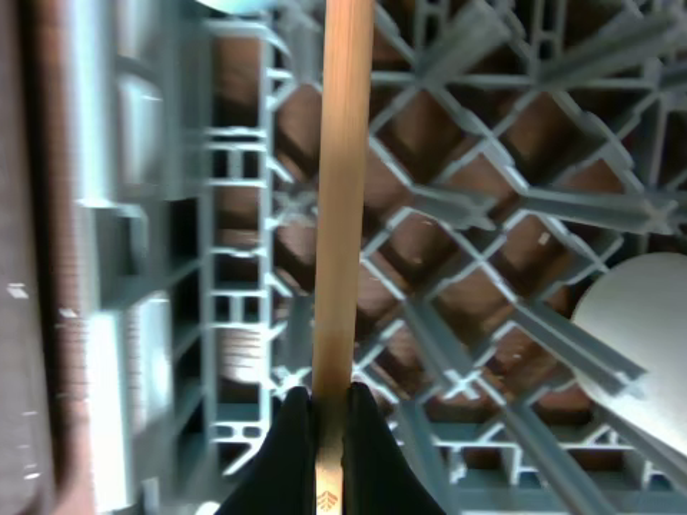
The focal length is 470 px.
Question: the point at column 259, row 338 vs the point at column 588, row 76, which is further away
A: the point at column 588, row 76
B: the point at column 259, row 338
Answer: B

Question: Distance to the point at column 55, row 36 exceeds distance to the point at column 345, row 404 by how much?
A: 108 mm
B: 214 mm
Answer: A

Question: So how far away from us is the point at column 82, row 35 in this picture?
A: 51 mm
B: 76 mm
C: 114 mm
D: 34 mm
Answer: C

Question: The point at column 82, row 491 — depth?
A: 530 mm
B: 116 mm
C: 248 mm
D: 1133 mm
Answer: C

